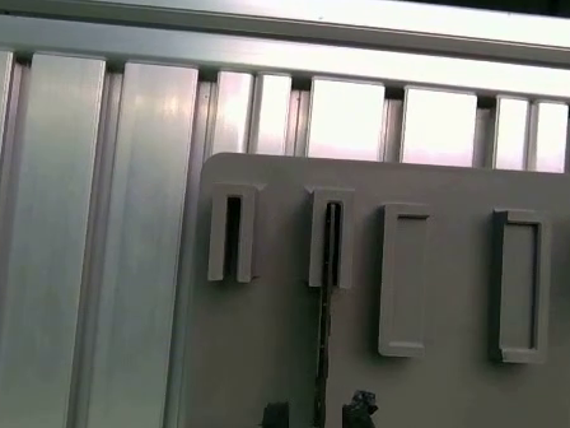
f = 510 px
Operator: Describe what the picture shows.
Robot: A grey moulded panel with raised slots and rectangular recesses lies on a ribbed silver metal surface, with a thin dark piece in one slot and two dark gripper tips at the bottom edge.
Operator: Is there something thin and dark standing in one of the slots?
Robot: Yes, a thin dark piece is standing in one of the narrow slots.
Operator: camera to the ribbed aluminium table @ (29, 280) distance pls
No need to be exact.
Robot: The ribbed aluminium table @ (29, 280) sits 21 cm from the camera.
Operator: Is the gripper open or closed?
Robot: It looks open.
